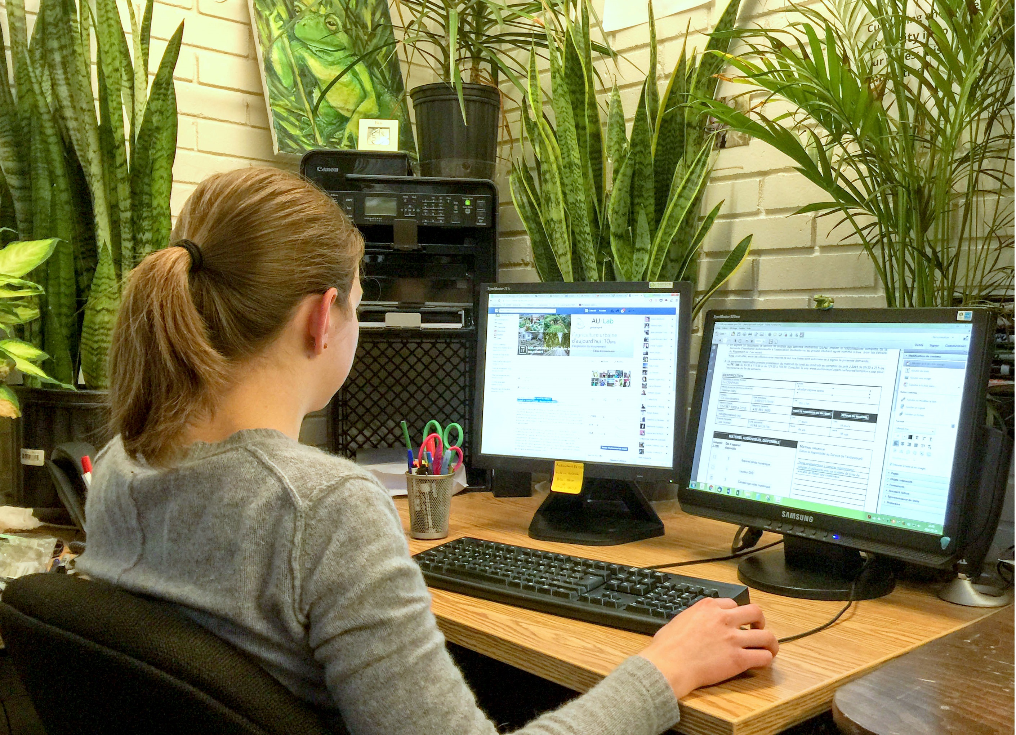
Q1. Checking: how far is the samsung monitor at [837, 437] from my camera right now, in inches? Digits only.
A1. 66.7

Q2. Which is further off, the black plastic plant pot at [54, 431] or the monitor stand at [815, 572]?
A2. black plastic plant pot

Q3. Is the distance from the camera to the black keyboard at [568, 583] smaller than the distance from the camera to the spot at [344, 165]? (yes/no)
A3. Yes

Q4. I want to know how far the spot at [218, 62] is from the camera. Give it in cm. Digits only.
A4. 247.8

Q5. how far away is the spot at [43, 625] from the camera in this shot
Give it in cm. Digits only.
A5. 121.5

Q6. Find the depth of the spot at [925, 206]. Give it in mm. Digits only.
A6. 1844

